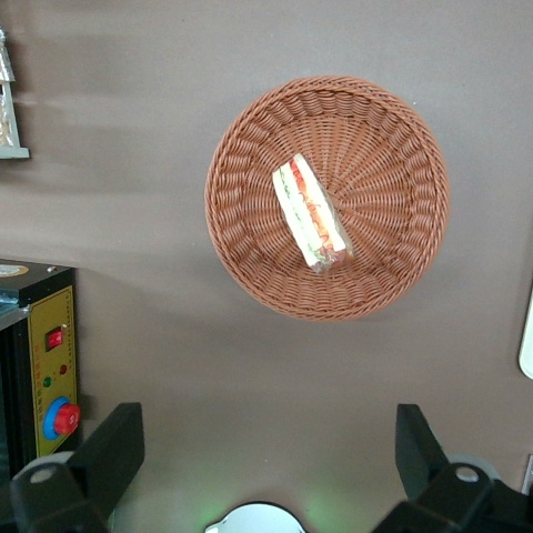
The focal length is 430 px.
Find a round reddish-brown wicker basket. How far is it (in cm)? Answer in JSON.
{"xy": [392, 268], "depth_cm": 56.1}
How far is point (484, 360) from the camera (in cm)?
61.4
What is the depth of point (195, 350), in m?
0.636
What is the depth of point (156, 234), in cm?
59.6
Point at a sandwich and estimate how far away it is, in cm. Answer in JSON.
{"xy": [309, 218], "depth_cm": 48.0}
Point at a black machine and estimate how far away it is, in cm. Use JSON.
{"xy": [14, 355], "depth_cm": 51.2}
